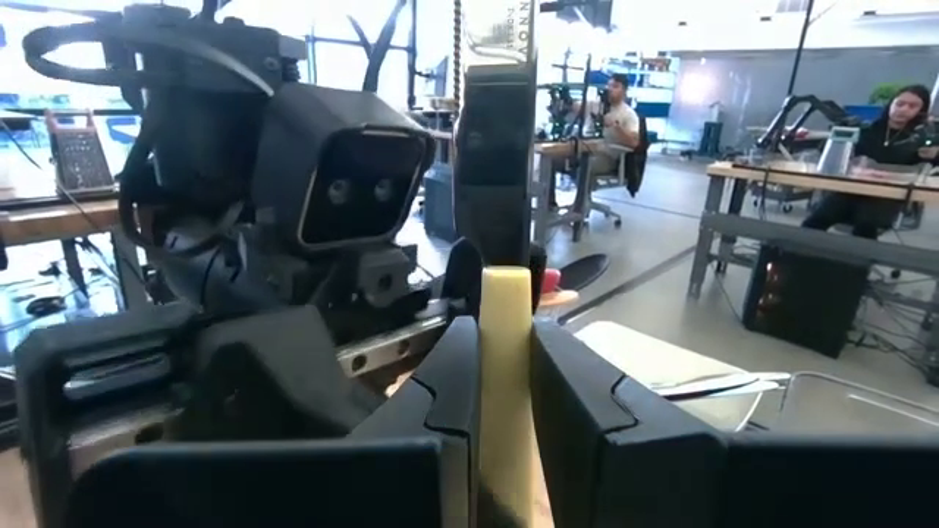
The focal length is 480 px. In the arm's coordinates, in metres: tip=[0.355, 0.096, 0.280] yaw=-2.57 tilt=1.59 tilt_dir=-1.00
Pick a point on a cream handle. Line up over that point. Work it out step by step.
Cream handle: pixel (505, 317)
Going straight down, the gripper lands at: (513, 342)
Gap right in the picture ≈ -0.003 m
Gap up in the picture ≈ -0.006 m (measured parallel to the ground, though from here the point appears above the landing spot)
Picture right, in the arm's axes = (cos(yaw), sin(yaw)) = (cos(-2.57), sin(-2.57)) = (-0.841, -0.541)
Picture up, in the arm's axes = (-sin(yaw), cos(yaw)) = (0.541, -0.841)
Move = gap right · picture right + gap up · picture up = -0.003 · (-0.841, -0.541) + (-0.006) · (0.541, -0.841) = (-0.001, 0.007) m
New position = tip + move = (0.355, 0.096) + (-0.001, 0.007) = (0.354, 0.103) m
Distance to move = √((-0.001)² + 0.007²) = 0.007 m
Lined up before moving (within 0.02 m)? 0.007 < 0.02, so yes
